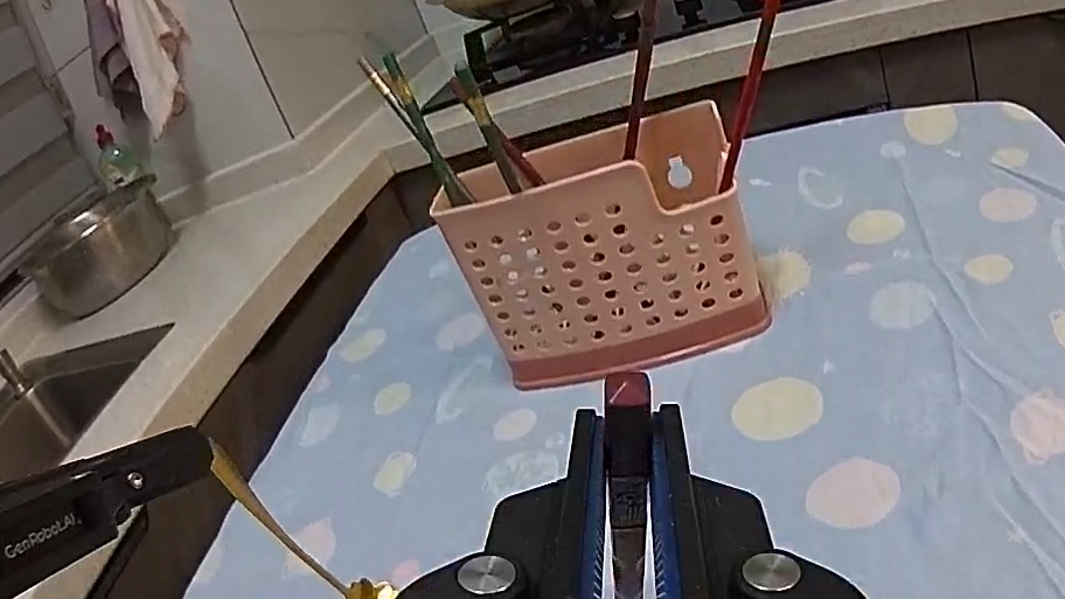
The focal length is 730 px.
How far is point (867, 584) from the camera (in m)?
0.295
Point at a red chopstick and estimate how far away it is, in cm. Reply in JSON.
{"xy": [772, 5], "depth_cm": 40.1}
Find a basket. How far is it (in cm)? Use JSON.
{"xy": [610, 267], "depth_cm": 44.9}
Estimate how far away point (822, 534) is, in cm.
32.8
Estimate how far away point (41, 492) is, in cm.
12.1
